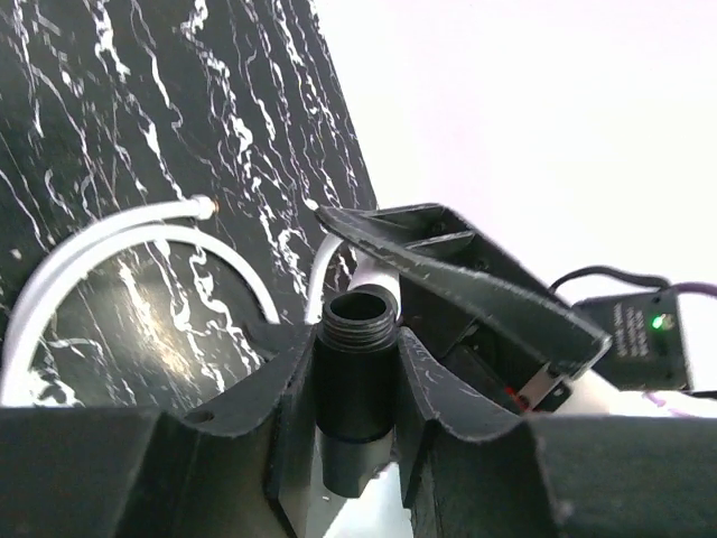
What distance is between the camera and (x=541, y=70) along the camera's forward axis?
25.39 inches

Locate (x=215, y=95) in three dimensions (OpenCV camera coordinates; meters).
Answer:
(-0.171, -0.210, 0.514)

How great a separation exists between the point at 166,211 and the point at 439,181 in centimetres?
50.1

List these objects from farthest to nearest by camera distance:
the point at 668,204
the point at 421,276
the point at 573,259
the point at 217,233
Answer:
1. the point at 573,259
2. the point at 668,204
3. the point at 217,233
4. the point at 421,276

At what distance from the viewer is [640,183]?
638 mm

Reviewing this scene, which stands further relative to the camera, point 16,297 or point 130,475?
point 16,297

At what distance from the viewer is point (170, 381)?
423mm

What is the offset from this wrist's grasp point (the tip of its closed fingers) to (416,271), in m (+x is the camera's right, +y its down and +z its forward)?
(0.024, -0.020, 0.024)

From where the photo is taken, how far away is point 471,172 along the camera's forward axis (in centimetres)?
75.3

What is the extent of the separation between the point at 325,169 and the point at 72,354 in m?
0.429

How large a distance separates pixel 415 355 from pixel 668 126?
2.221 feet

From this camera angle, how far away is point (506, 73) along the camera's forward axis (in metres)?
0.669

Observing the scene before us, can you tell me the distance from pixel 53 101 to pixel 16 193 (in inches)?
3.52

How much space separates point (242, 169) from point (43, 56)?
0.216m

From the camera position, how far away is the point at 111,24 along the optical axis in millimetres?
419

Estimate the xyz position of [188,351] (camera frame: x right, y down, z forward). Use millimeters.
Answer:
(-174, 80, 443)

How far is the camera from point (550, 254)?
73.8 centimetres

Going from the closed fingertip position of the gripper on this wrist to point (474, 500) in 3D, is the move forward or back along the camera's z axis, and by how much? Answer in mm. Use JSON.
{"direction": "back", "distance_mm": 95}

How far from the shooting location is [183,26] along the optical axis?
48.7cm

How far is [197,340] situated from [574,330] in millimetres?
382

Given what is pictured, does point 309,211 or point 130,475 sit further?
point 309,211

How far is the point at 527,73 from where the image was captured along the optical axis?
0.656 m

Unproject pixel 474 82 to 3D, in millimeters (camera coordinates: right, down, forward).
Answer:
(183, -305, 696)

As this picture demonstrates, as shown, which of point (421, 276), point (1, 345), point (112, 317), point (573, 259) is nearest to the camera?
point (421, 276)

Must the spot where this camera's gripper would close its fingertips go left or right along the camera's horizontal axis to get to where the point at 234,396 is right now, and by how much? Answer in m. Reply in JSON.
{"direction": "left", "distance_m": 0.022}

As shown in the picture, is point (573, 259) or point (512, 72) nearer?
point (512, 72)

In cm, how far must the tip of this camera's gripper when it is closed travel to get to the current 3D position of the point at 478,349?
9.6
